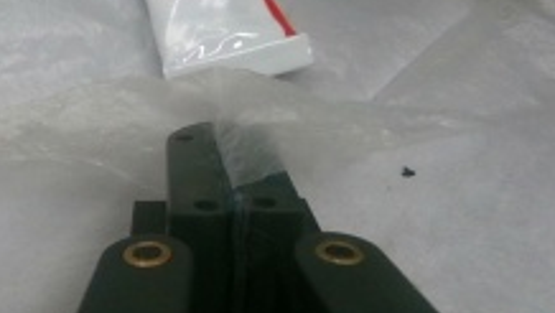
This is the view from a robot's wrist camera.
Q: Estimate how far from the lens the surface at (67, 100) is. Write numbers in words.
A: Twelve centimetres
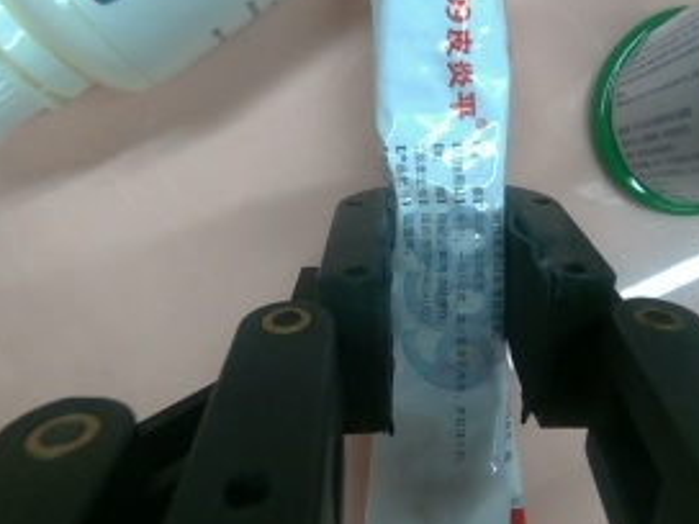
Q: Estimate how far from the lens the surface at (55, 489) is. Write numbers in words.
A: Six centimetres
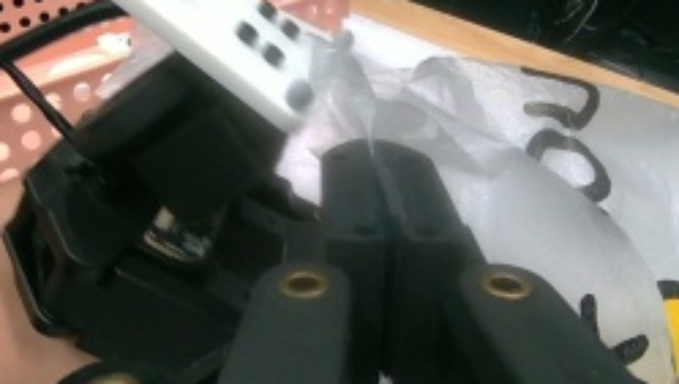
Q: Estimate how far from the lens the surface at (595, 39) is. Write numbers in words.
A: One hundred seventy-eight centimetres
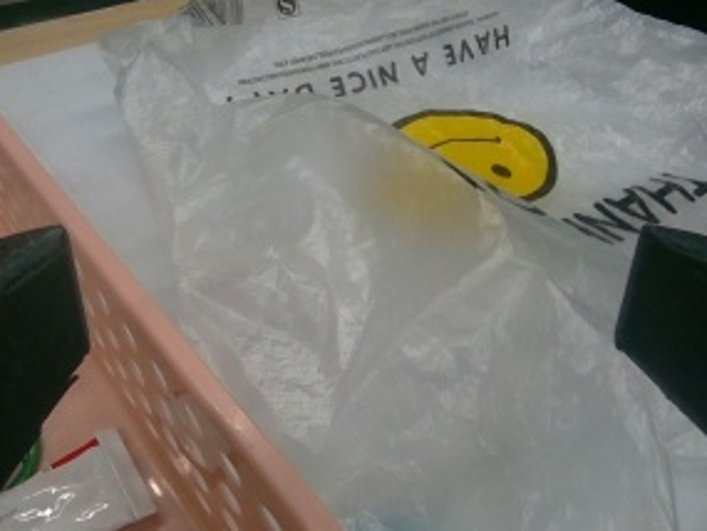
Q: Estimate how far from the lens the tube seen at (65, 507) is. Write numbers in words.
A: Sixteen centimetres
